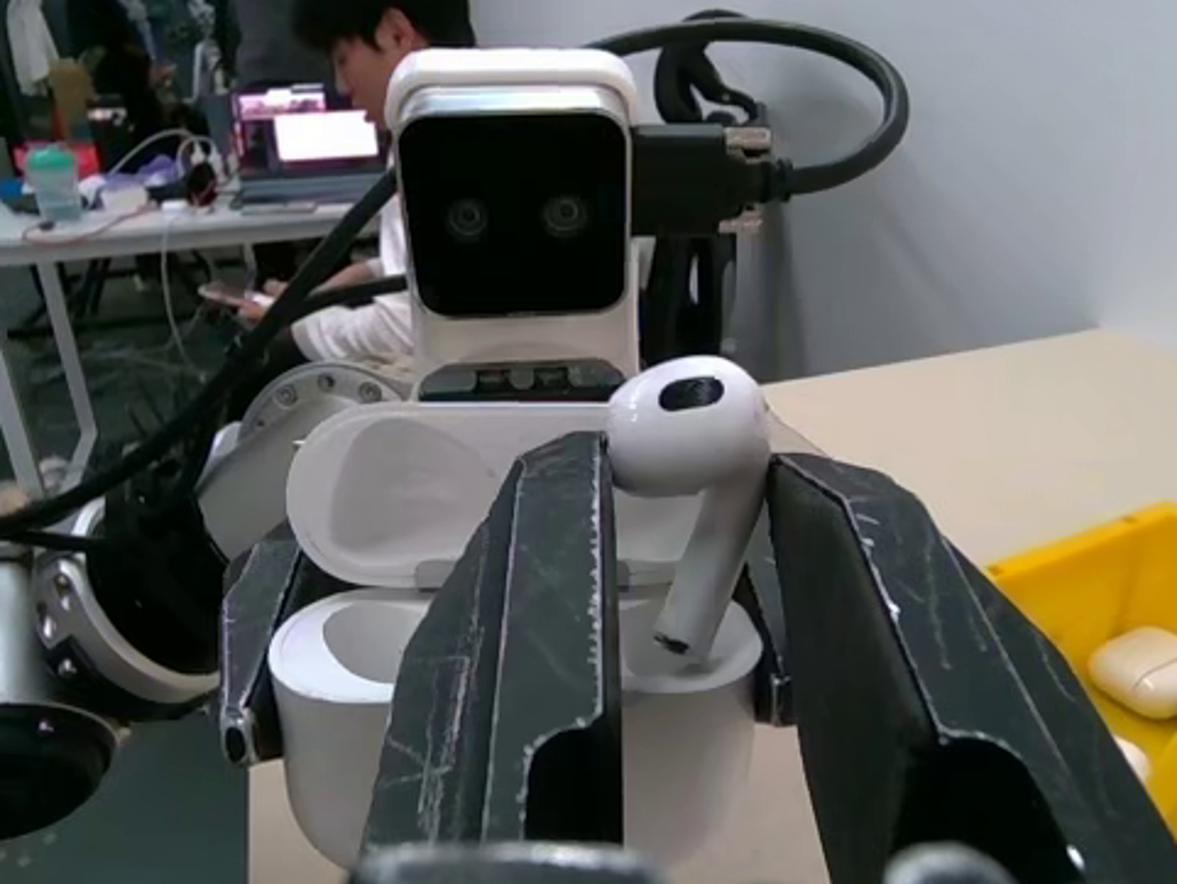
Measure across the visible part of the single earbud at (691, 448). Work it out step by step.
True size ~ 2.7 cm
Opposite edges: (670, 364), (730, 604)
Size in pixels = sqrt((730 - 670)**2 + (604 - 364)**2) = 247 px
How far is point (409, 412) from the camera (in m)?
0.127
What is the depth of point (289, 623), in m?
0.120
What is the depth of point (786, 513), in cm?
9.2
